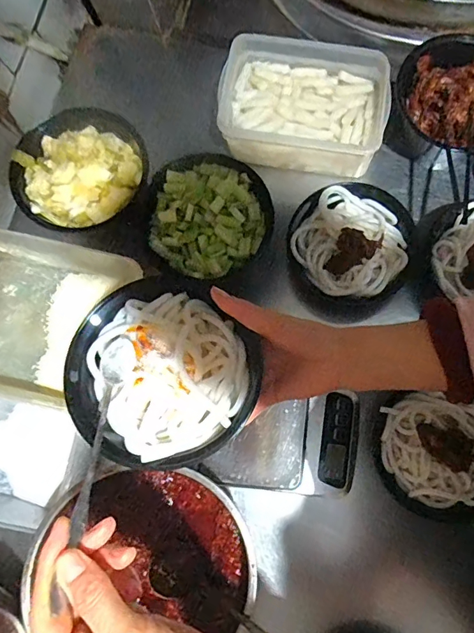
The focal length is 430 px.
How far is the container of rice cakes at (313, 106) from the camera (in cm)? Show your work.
Opposite edges: (217, 106), (391, 106)
True span: about 24.7 cm
Span in the image = 391 - 217 = 174 px
Distance from the camera = focal length * true span / span in the image = 430 * 24.7 / 174 = 61.0 cm
